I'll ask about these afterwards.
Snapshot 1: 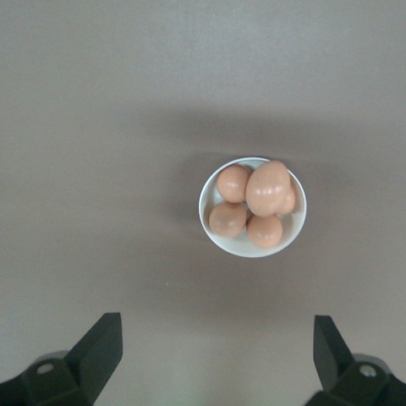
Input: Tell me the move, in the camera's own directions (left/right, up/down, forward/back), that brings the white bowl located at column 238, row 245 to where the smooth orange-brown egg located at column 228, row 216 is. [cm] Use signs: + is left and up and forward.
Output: [1.2, 3.6, -2.3]
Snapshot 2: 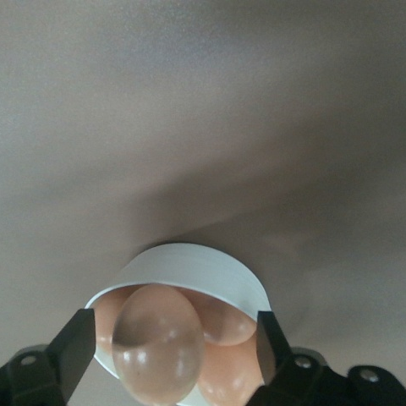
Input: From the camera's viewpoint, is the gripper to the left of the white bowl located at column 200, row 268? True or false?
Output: True.
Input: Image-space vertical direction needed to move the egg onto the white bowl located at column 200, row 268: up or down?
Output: up
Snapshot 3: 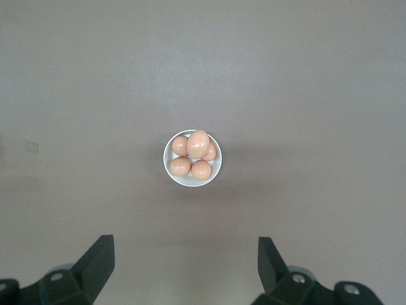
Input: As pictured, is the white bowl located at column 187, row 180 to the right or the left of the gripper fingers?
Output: left
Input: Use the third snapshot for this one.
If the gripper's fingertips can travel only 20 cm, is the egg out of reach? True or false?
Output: True.
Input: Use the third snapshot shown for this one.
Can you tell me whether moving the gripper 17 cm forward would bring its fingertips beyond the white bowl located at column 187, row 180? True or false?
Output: False.
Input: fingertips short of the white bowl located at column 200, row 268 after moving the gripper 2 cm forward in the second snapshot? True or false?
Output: False.
